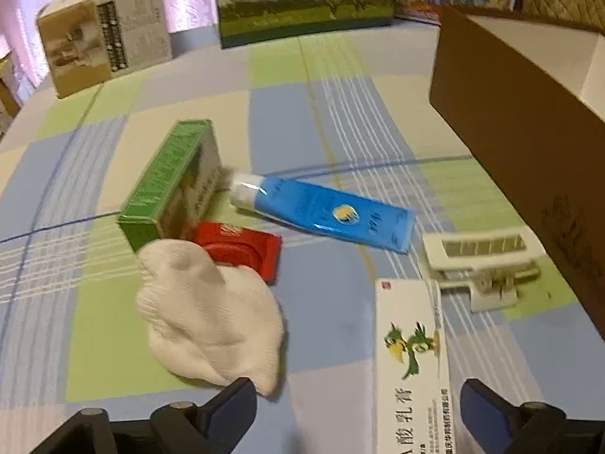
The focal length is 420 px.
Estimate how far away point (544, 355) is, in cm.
24.1
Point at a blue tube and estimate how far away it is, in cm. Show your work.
Position in the image: (323, 210)
Opposite edges: (231, 188), (411, 233)
Size in the image = sqrt((411 - 231)**2 + (233 - 188)**2) = 186 px
Physical size ~ 13.5 cm
Depth = focal length * physical size / size in the image = 420 * 13.5 / 186 = 30.5 cm
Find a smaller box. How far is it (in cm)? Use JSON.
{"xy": [166, 205], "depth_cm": 23.4}
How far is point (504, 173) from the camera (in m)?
0.323
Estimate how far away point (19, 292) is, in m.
0.243
